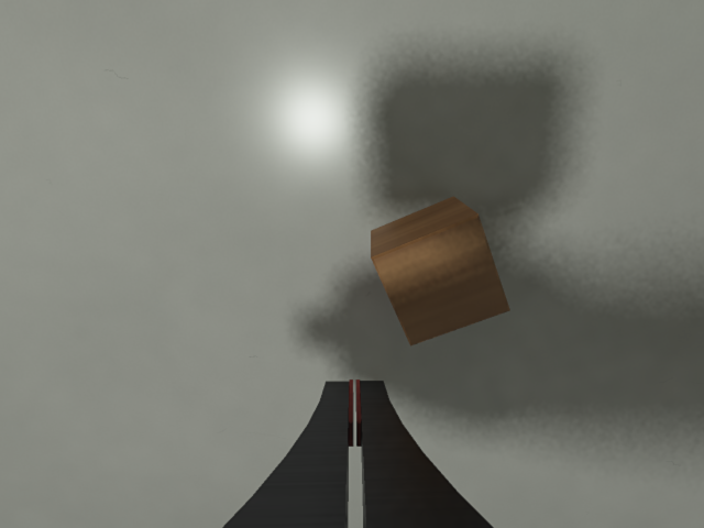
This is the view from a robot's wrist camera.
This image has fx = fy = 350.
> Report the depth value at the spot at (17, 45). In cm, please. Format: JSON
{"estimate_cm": 11.3}
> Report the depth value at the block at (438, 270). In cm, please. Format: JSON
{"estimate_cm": 9.8}
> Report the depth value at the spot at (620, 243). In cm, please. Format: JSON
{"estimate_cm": 12.4}
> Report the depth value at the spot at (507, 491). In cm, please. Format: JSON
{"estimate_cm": 16.8}
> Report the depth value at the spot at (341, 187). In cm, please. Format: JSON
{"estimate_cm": 12.3}
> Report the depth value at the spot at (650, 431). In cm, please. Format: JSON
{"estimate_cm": 15.2}
